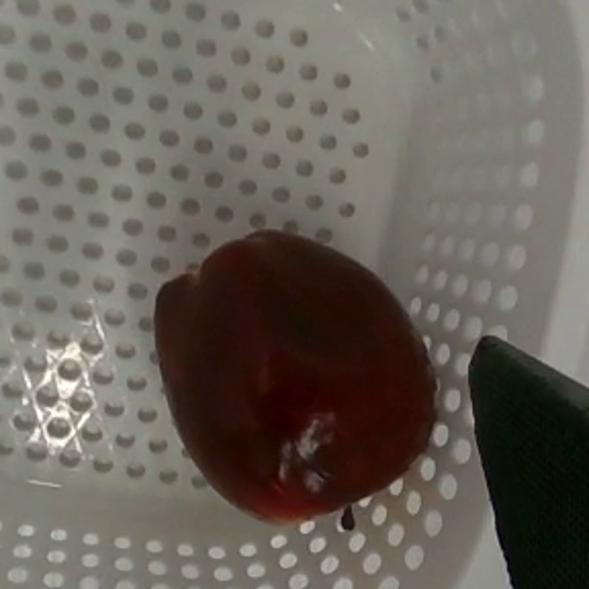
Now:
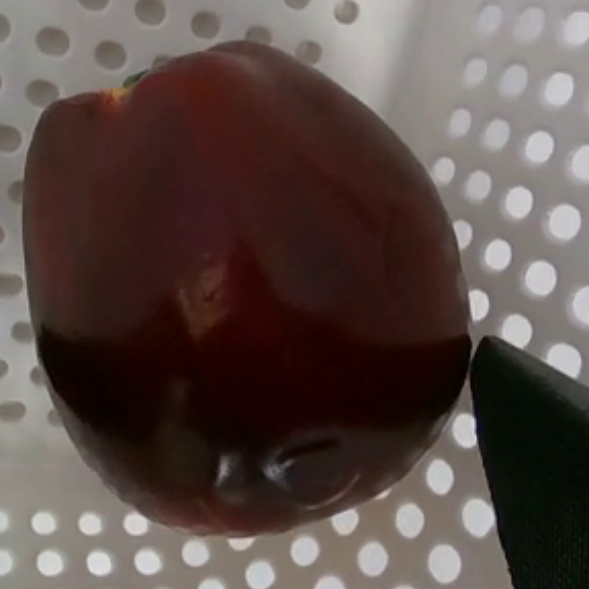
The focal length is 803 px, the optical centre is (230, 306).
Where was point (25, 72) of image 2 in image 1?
[151, 253]
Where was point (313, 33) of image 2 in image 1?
[326, 223]
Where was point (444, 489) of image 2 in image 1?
[414, 509]
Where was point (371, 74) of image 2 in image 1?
[366, 246]
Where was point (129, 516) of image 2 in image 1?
[213, 545]
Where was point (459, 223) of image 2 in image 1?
[425, 337]
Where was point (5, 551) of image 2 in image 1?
[128, 557]
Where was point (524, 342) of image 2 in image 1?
[458, 406]
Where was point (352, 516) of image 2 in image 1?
[360, 536]
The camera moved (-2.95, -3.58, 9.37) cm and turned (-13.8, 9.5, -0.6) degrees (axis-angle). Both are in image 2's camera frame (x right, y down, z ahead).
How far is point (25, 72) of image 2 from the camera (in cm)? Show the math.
In image 1: (151, 253)
Lens distortion: small
Corrected for the turn = (151, 253) rotated by (13.8, -9.5, 0.6) degrees = (7, 45)
Disparity in y = 45 - 72 = -27 px
Pixels from centre = 45 - 306 = -261 px
Depth = (focal length * move down - pixels from centre * move ahead) / disparity = (803 * (-3.58) - (-261) * 9.37) / (-27) = (-2874.74 - (-2445.57)) / (-27) = -429.17 / (-27) = 15.9 cm
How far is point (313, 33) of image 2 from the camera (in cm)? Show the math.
In image 1: (326, 223)
Lens distortion: small
Corrected for the turn = (326, 223) rotated by (13.8, -9.5, 0.6) degrees = (195, 20)
Disparity in x = 195 - 313 = -118 px
Pixels from centre = 195 - 230 = -35 px
Depth = (focal length * move right - pixels from centre * move ahead) / disparity = (803 * (-2.95) - (-35) * 9.37) / (-118) = (-2368.85 - (-327.95)) / (-118) = -2040.9 / (-118) = 17.3 cm
